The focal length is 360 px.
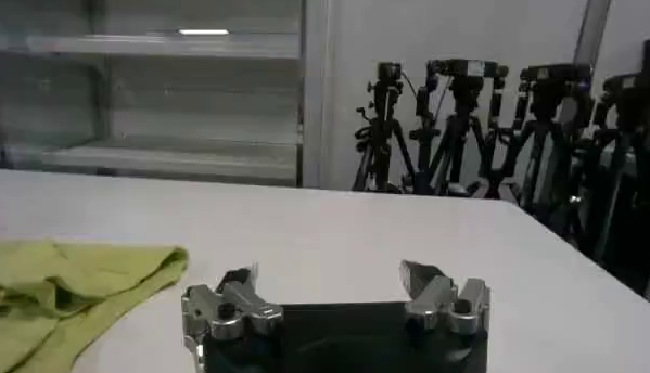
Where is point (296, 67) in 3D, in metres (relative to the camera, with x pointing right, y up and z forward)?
(-0.110, 0.461, 1.411)

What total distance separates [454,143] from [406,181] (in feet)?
0.657

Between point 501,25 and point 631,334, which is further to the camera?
point 501,25

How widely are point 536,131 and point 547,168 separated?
130 mm

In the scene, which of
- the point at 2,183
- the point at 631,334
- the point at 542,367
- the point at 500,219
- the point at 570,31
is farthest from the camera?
the point at 570,31

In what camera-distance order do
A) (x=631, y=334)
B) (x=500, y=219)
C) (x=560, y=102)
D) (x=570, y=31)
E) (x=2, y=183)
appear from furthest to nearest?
1. (x=570, y=31)
2. (x=560, y=102)
3. (x=2, y=183)
4. (x=500, y=219)
5. (x=631, y=334)

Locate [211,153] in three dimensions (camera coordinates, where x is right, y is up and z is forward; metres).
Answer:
(-0.404, 0.117, 1.276)

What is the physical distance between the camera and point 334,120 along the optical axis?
5.192ft

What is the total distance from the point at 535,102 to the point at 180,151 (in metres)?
1.226

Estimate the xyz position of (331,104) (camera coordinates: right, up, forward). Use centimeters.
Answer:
(2.8, 35.2, 156.2)

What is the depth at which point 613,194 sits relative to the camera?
1.135 meters

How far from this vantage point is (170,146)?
1.358 meters

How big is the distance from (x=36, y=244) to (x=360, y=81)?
4.434ft

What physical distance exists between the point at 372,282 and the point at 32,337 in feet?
0.988

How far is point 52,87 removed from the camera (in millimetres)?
1278

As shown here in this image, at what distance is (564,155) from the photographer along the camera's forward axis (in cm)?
109.1

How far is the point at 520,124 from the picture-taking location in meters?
1.328

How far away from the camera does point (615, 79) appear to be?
123.4 cm

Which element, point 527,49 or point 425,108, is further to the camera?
point 527,49

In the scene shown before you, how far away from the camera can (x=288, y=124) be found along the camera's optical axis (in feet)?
4.824

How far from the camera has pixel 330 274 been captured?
0.397 meters

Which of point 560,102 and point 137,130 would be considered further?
point 137,130

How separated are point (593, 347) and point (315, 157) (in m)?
1.232
